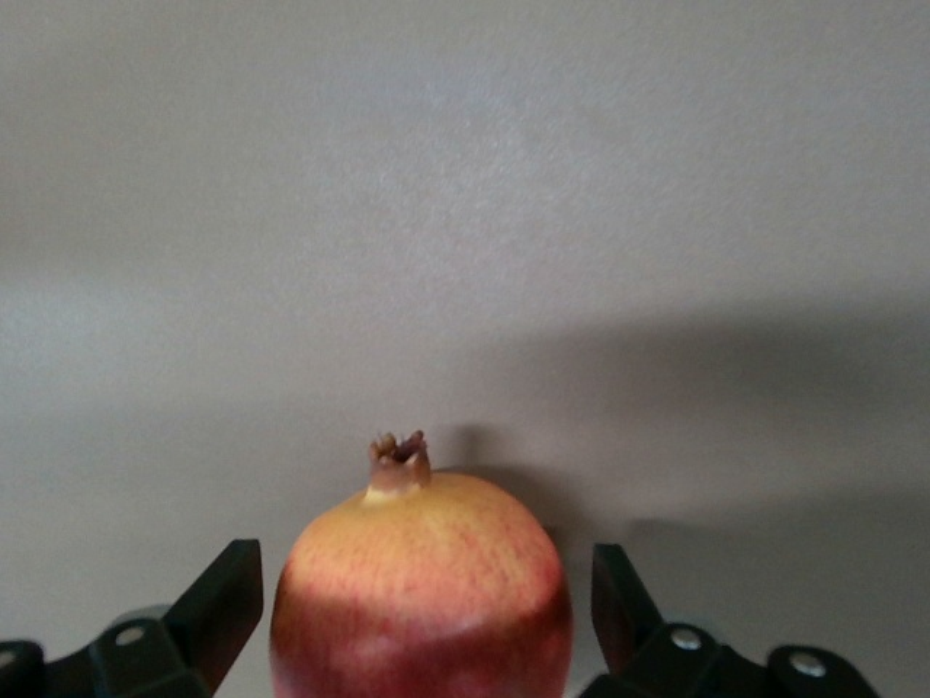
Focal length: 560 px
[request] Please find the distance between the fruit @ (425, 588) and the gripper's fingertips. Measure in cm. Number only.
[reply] 4.5
